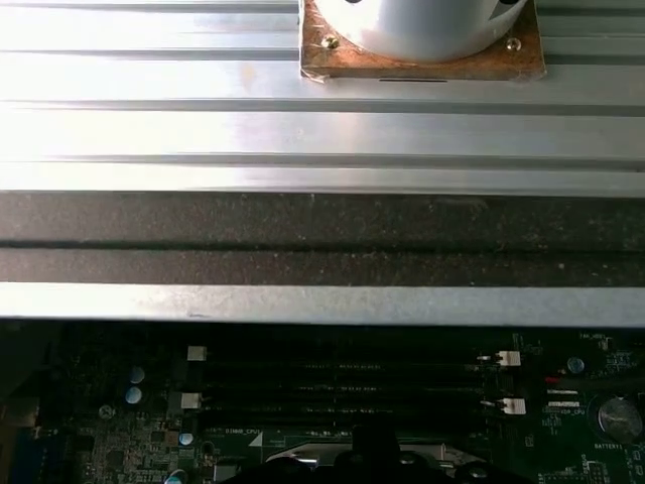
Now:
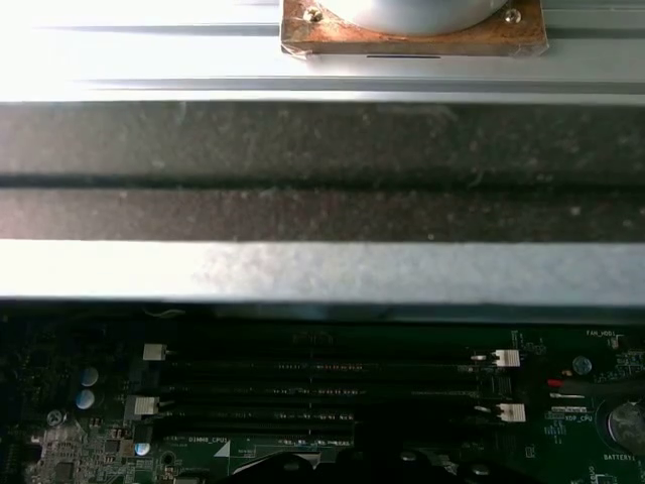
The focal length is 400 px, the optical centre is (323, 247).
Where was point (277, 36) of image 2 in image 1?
[297, 62]
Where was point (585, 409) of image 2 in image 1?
[578, 404]
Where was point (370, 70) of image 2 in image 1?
[383, 92]
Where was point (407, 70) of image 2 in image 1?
[417, 93]
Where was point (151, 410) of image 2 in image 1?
[196, 405]
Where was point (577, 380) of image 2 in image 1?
[572, 378]
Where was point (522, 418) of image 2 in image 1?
[522, 411]
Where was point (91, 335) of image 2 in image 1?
[135, 337]
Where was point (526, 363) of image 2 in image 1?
[526, 362]
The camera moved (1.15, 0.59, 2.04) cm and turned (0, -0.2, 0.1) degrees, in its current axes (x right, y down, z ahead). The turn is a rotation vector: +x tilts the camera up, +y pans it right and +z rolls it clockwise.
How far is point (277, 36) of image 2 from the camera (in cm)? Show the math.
Same point in image 1: (297, 62)
Lens distortion: small
Without the rotation = (297, 62) rotated by (0, 0.2, -0.1) degrees = (298, 62)
Disparity in y = 62 - 36 = 26 px
Pixels from centre = 62 - 247 = -185 px
Depth = (focal length * move down - pixels from centre * move ahead) / disparity = (400 * 0.59 - (-185) * 2.04) / 26 = (236 - (-377.4)) / 26 = 613.4 / 26 = 23.6 cm
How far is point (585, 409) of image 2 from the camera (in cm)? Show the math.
Same point in image 1: (578, 404)
Lens distortion: small
Without the rotation = (578, 404) rotated by (0, 0.2, -0.1) degrees = (580, 404)
Disparity in x = 580 - 585 = -5 px, too small to triangulate
Estimated depth: about 16.8 cm
